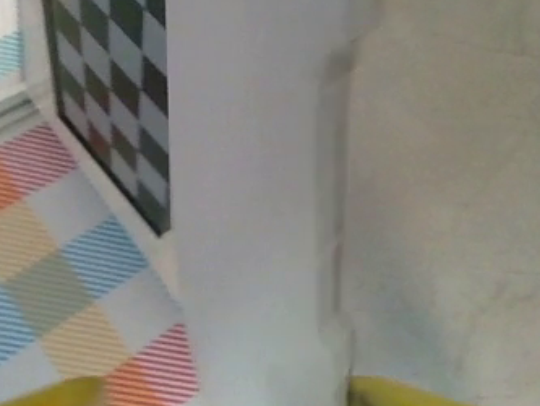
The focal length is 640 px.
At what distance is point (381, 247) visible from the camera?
16.14 inches

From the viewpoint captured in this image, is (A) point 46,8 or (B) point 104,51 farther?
(A) point 46,8

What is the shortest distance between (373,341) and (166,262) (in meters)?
0.343

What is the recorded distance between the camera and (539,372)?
36.2 cm

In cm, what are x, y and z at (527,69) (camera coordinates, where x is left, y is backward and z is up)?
(-10.5, -26.6, 5.5)

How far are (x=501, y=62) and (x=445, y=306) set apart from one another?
6.72 inches

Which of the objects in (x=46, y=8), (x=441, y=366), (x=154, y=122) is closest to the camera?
(x=441, y=366)

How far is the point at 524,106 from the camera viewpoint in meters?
0.277

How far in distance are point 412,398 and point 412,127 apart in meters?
0.262

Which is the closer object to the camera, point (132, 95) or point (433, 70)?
point (433, 70)

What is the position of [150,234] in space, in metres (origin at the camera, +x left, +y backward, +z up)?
(0.144, -0.754, -0.037)

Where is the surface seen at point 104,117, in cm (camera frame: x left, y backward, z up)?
(14.5, -54.5, 7.5)

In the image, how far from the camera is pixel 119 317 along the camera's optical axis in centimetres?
84.1

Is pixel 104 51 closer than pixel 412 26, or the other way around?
pixel 412 26

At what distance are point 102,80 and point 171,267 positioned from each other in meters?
0.312

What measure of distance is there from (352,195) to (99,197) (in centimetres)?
56.9

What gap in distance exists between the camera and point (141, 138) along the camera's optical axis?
1.657 ft

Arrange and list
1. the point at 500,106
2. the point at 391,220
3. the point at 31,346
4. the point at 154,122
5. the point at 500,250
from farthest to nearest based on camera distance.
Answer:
the point at 31,346
the point at 154,122
the point at 391,220
the point at 500,250
the point at 500,106

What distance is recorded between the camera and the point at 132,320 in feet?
2.773

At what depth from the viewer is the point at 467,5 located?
0.271 metres

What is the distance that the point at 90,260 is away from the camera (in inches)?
33.67

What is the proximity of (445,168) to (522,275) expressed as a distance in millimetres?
65

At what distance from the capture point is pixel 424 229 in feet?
1.213
